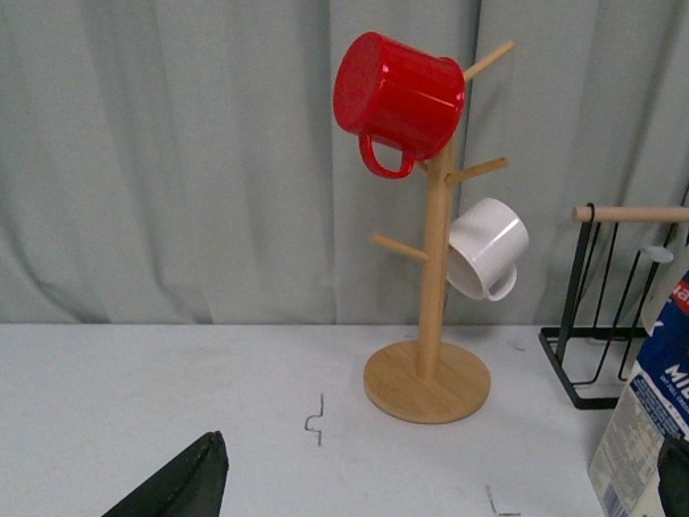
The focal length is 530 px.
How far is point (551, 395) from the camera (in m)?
0.523
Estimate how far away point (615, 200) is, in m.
0.542
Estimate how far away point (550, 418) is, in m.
0.494
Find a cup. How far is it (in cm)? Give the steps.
Location: (488, 235)
Opposite edges: (468, 295), (501, 201)
Apparent size = sqrt((501 - 468)**2 + (295 - 201)**2) = 100 px
True size ~ 9.0 cm
Depth = focal length * true size / apparent size = 530 * 9.0 / 100 = 47.7 cm
